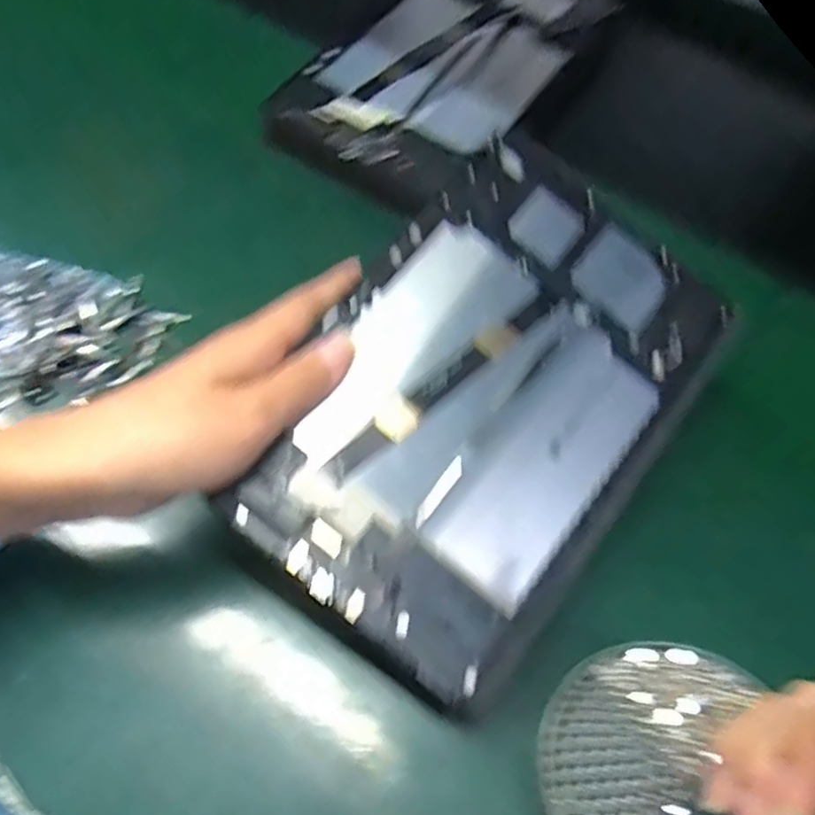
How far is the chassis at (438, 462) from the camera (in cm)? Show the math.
Endpoints: (605, 205), (319, 622)
Physical size ≈ 22.9 cm
Size in pixels = sqrt((605 - 319)^2 + (622 - 205)^2) = 506 px
Focal length ≈ 680 px
Depth = focal length * physical size / size in pixels = 680 * 22.9 / 506 = 30.8 cm
